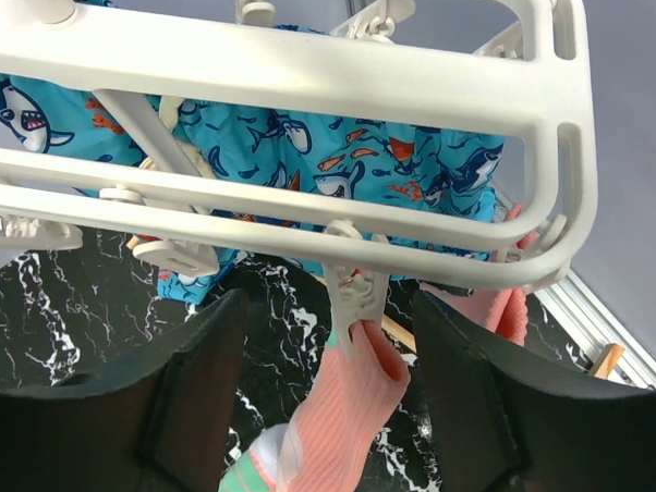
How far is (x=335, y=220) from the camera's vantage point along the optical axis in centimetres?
12.2

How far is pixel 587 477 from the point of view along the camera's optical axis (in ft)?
0.168

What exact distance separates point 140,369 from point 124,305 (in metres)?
0.610

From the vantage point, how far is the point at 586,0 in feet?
0.987

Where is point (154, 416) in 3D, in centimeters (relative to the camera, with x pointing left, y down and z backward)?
(3.0, 2.9, -7.3)

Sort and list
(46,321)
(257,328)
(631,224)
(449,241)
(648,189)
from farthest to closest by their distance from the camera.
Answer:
(46,321), (257,328), (631,224), (648,189), (449,241)

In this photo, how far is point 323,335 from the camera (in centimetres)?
56.1

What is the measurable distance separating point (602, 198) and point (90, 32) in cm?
44.7

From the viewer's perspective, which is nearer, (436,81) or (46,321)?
(436,81)

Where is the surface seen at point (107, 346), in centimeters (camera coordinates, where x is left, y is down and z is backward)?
(31.7, 14.5, -61.2)

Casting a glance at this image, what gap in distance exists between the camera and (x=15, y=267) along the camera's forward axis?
684 millimetres

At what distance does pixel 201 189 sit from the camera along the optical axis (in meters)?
0.122

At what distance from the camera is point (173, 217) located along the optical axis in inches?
4.79

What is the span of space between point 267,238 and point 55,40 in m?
0.099

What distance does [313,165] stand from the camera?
0.323 metres

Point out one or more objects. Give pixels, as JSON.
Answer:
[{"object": "hanger", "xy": [308, 71]}, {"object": "clip", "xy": [351, 290]}]

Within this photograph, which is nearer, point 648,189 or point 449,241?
point 449,241

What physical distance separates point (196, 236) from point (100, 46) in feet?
0.243
